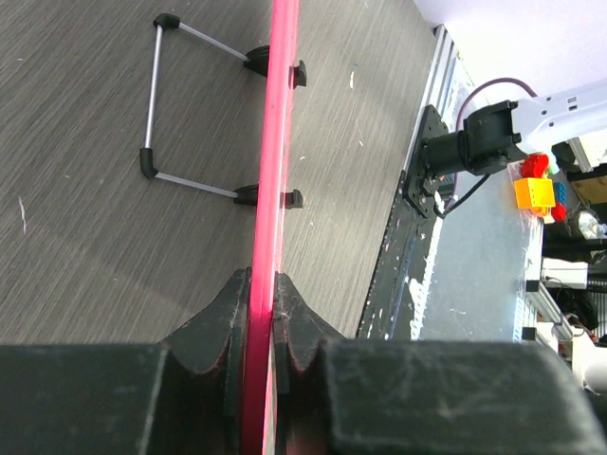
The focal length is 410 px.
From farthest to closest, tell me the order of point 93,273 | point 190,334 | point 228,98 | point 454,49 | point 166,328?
point 454,49, point 228,98, point 166,328, point 93,273, point 190,334

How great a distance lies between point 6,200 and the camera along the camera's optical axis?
0.847 ft

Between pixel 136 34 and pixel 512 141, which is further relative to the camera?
pixel 512 141

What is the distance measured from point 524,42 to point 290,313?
909mm

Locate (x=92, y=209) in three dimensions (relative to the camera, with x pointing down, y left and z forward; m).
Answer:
(-0.014, 0.162, 0.300)

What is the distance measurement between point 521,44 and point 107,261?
0.85m

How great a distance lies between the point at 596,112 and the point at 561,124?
0.04 metres

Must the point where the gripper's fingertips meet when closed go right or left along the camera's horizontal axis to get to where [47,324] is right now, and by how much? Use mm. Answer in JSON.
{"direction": "left", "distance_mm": 161}

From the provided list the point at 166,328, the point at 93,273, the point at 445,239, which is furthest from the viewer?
the point at 445,239

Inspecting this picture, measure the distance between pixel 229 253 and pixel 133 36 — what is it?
0.21 m

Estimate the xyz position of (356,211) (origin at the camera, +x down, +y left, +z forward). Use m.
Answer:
(-0.020, -0.067, 0.543)

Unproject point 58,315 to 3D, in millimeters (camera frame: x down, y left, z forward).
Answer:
(62, 174, 274)

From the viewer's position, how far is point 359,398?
3.3 centimetres

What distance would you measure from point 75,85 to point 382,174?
417mm

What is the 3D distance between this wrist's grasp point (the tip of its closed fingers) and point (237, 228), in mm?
256

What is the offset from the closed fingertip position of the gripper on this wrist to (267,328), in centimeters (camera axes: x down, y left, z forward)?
(0.8, -0.8, -4.2)

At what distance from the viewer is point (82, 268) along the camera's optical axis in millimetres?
289

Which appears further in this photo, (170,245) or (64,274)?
(170,245)

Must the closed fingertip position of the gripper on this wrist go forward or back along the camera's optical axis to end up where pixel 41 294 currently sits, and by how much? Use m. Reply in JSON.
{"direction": "forward", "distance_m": 0.119}

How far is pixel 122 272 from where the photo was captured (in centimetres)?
31.1

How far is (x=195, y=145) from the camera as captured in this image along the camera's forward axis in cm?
37.5

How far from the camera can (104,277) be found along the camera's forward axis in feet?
0.98

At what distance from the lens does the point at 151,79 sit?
0.35 meters

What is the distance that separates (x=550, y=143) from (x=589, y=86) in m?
0.07

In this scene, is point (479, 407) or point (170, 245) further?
point (170, 245)

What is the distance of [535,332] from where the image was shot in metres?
0.93

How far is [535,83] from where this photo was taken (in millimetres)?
882
